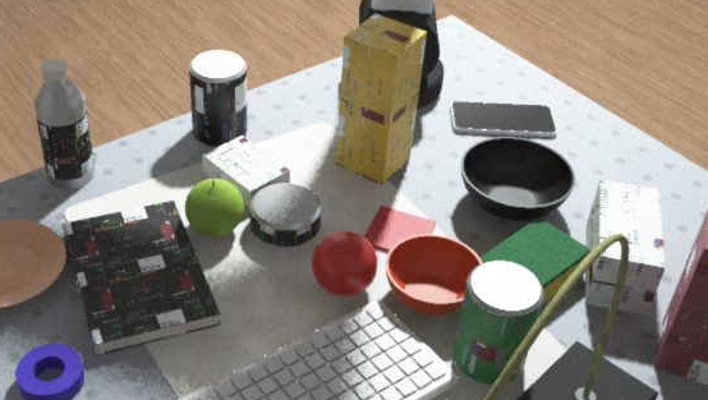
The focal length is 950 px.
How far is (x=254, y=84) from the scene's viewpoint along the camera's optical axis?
269.9 centimetres

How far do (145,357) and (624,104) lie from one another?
205.8 cm

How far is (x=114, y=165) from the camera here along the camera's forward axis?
1213 millimetres

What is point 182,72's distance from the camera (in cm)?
272.6

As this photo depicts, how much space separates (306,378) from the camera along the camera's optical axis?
948 mm

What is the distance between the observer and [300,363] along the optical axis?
3.159ft

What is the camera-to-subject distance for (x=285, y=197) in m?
1.131

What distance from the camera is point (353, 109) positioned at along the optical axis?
1.171 meters

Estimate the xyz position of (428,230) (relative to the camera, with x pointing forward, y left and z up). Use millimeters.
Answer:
(1148, -89, -37)

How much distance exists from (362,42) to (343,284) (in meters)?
0.288

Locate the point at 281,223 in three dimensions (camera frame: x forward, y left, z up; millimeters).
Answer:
(1096, 83, -27)

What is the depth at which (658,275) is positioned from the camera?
3.396ft

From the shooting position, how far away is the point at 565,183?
3.897 ft

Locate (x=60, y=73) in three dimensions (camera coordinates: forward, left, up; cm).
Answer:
(108.2, 34.1, 14.7)

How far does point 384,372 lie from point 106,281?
0.319 metres

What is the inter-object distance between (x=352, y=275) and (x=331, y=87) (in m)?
0.437

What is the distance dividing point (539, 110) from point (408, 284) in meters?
0.406
